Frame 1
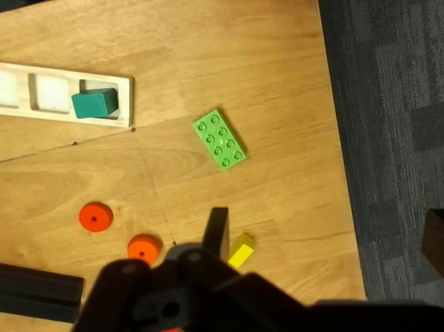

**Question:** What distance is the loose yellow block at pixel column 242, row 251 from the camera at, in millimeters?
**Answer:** 442 mm.

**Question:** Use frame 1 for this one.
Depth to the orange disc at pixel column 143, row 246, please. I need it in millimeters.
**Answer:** 452 mm.

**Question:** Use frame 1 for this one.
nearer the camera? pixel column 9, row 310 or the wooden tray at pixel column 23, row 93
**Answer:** The wooden tray at pixel column 23, row 93.

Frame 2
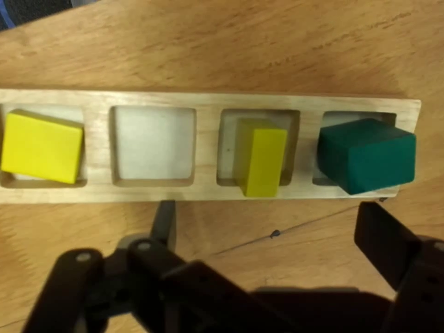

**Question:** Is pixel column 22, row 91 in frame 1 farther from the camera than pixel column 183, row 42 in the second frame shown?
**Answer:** Yes.

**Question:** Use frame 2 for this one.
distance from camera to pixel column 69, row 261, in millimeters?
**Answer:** 101 mm.

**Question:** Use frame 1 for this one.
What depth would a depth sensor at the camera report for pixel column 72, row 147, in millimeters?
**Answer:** 439 mm.

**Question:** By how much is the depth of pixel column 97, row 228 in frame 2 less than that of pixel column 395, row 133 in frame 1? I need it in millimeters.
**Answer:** 1032 mm.

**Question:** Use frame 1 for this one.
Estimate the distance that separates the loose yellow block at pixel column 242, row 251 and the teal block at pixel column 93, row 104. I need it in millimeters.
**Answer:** 233 mm.

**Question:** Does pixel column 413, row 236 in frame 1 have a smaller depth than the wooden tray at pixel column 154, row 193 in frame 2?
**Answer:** No.

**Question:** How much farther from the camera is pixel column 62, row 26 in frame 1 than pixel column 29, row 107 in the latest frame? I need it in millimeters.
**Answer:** 246 mm.

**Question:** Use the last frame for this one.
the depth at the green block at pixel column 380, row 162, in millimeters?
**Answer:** 152 mm.

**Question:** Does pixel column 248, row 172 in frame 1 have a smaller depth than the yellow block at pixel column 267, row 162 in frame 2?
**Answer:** No.

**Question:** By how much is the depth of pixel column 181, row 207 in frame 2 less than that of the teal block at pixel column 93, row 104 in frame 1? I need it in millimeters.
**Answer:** 199 mm.

